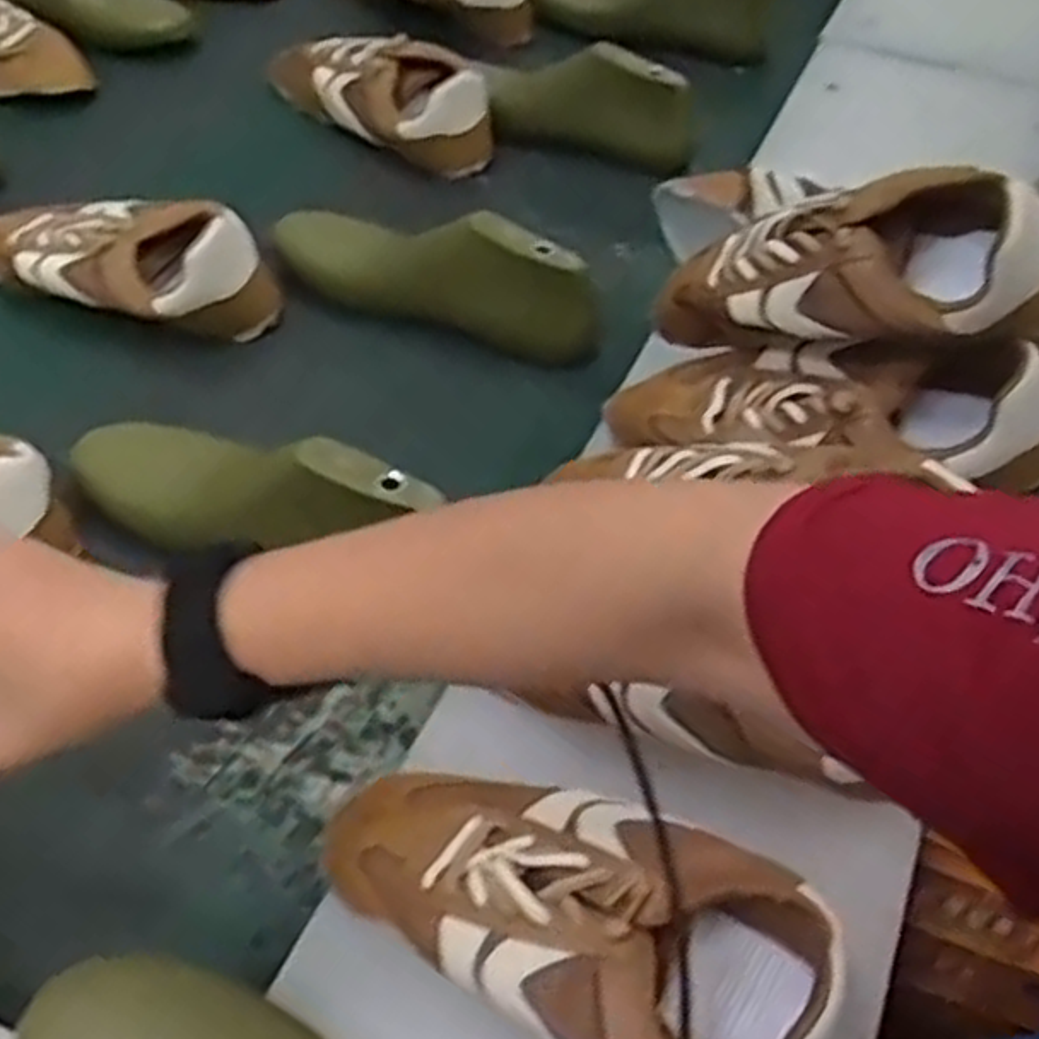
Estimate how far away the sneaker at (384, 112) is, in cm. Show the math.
Opposite edges: (278, 53), (492, 157)
Real span across the line of sight ≈ 20.6 cm
Apparent span = √((492 - 278)² + (157 - 53)²) = 238 px
Focal length ≈ 1180 px
Depth = focal length · real span / apparent span = 1180 · 20.6 / 238 = 102.1 cm
